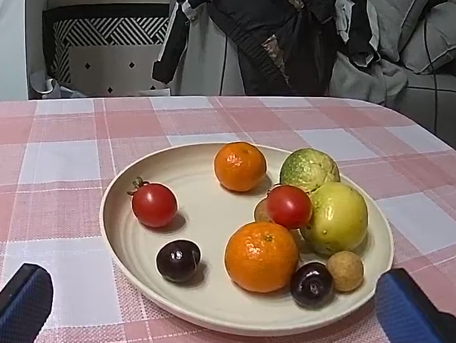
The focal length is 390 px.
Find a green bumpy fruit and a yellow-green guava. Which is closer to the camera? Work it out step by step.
Green bumpy fruit: at (309, 170), depth ≈ 27.8 cm
Yellow-green guava: at (334, 217), depth ≈ 22.9 cm
Compare the depths: 22.9 < 27.8
Answer: yellow-green guava
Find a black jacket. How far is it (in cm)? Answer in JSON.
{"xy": [267, 25], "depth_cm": 86.5}
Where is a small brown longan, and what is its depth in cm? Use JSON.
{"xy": [346, 271], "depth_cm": 21.2}
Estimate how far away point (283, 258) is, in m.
0.207
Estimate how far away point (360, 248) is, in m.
0.254
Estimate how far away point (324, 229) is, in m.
0.230
